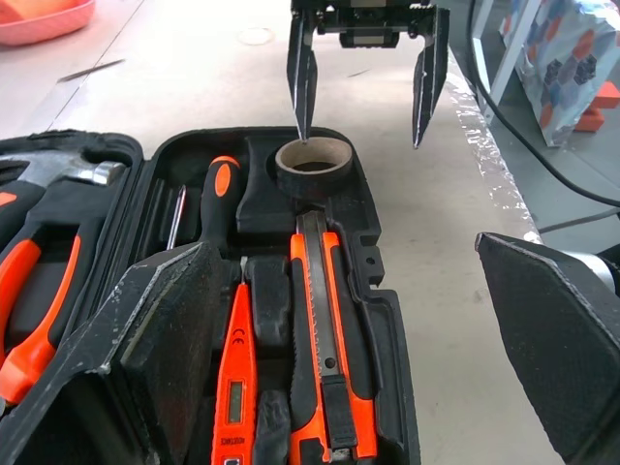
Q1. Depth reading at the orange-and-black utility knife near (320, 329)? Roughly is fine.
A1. 18 cm.

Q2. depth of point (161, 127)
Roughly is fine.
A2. 31 cm.

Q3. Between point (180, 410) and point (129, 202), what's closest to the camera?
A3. Point (180, 410).

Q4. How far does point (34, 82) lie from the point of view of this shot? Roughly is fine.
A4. 37 cm.

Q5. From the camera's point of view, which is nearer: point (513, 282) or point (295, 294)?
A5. Point (513, 282).

